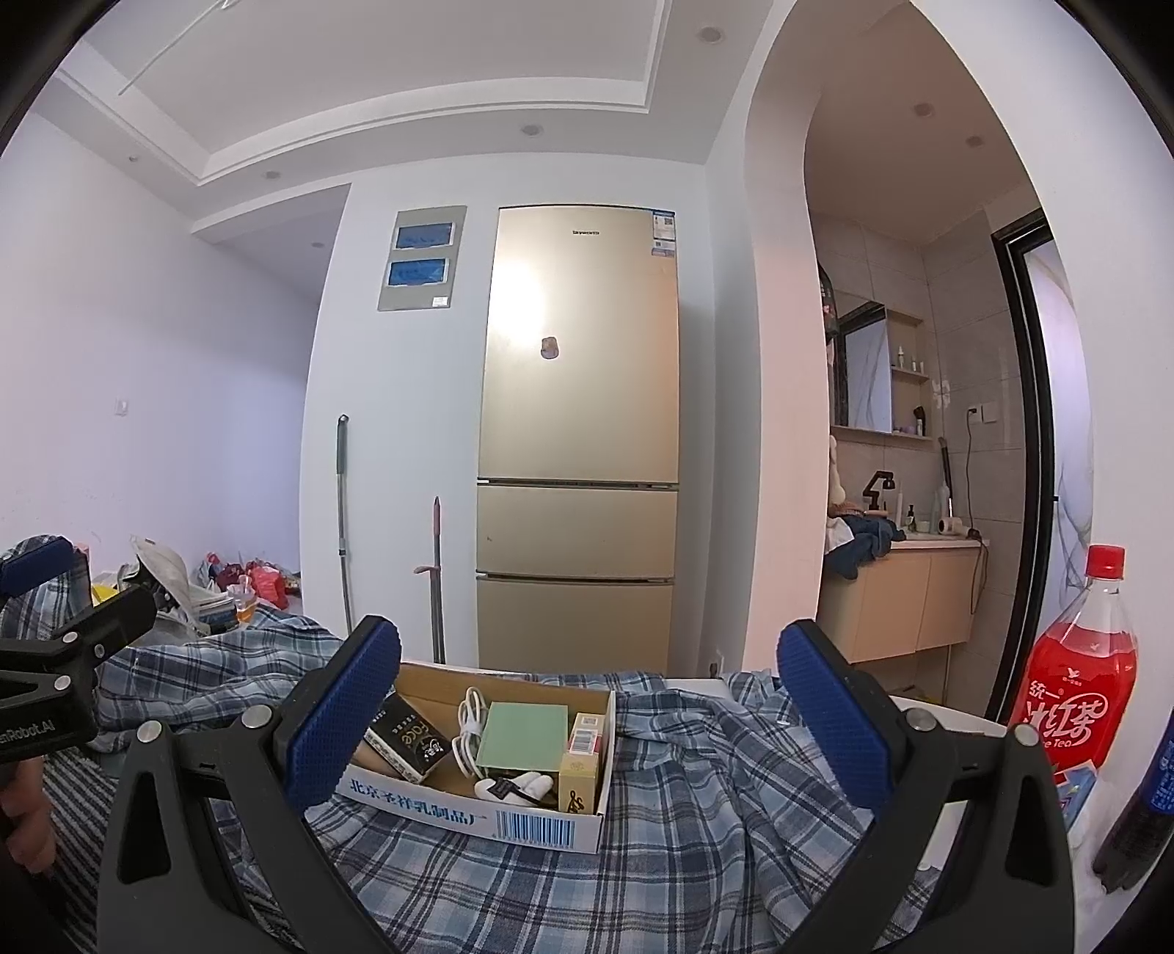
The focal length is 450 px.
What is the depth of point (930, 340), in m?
1.643
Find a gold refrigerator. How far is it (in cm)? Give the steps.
Location: (580, 398)
Edges: (480, 436), (678, 442)
Size in the image = sqrt((678 - 480)**2 + (442 - 436)**2) = 198 px
Actual size ~ 51.5 cm
Depth = focal length * actual size / size in the image = 450 * 51.5 / 198 = 117.0 cm
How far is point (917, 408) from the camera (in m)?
1.649
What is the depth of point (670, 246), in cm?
115.0
